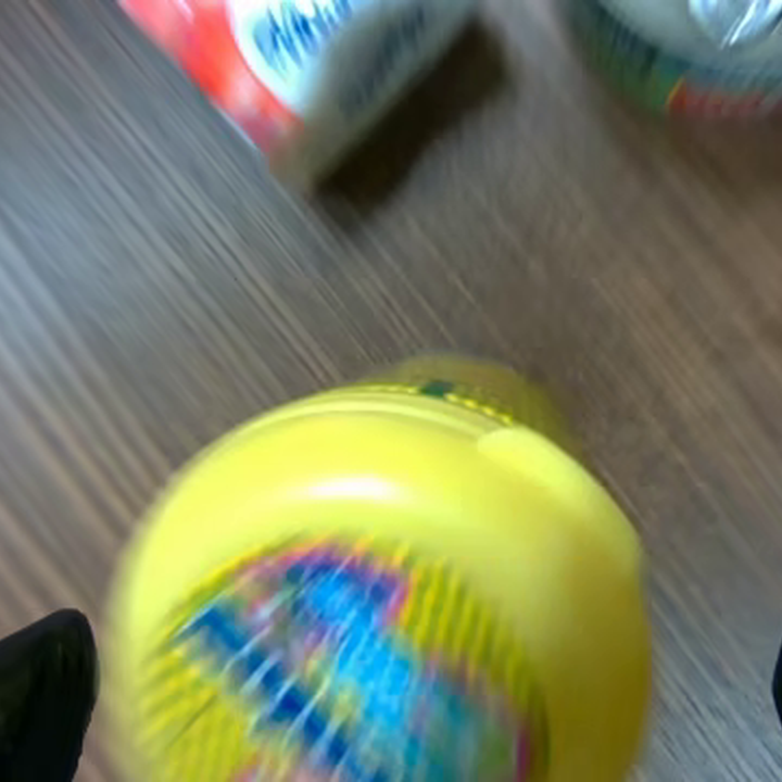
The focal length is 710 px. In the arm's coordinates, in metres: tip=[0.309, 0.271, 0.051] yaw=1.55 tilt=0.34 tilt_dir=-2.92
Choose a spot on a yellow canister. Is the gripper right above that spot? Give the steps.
Yellow canister: at (379, 615)
Where the gripper would land: (434, 647)
Offset right in the picture: about -0.003 m
Offset up in the picture: about 0.015 m
Picture right, in the arm's axes = (cos(yaw), sin(yaw)) = (cos(1.55), sin(1.55)) = (0.021, 1.000)
Picture up, in the arm's axes = (-sin(yaw), cos(yaw)) = (-1.000, 0.021)
Move = offset right * picture right + offset up * picture up = -0.003 * (0.021, 1.000) + 0.015 * (-1.000, 0.021) = (-0.015, -0.003) m
New position = tip + move = (0.309, 0.271) + (-0.015, -0.003) = (0.294, 0.268) m
Length of the move = sqrt((-0.015)^2 + (-0.003)^2) = 0.015 m
Lined up (within 0.02 m)? 0.015 < 0.02, so yes
